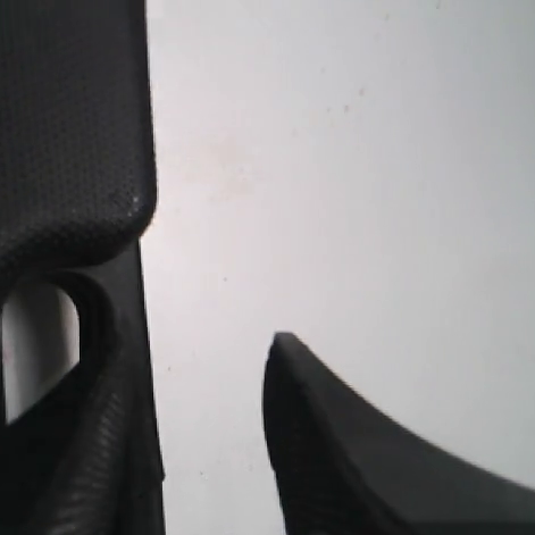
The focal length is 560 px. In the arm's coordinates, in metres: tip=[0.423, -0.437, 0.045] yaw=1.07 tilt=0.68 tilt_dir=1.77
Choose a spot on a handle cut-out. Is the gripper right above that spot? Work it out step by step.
Handle cut-out: at (35, 347)
Going straight down, the gripper lands at: (84, 356)
Offset right in the picture ≈ -0.019 m
Offset up in the picture ≈ 0.005 m
Picture right, in the arm's axes = (cos(yaw), sin(yaw)) = (cos(1.07), sin(1.07)) = (0.480, 0.877)
Picture up, in the arm's axes = (-sin(yaw), cos(yaw)) = (-0.877, 0.480)
Move = offset right · picture right + offset up · picture up = -0.019 · (0.480, 0.877) + 0.005 · (-0.877, 0.480) = (-0.014, -0.014) m
New position = tip + move = (0.423, -0.437) + (-0.014, -0.014) = (0.409, -0.451) m
Distance to move = √((-0.014)² + (-0.014)²) = 0.01980 m
Lined up (within 0.02 m)? 0.01980 < 0.02, so yes
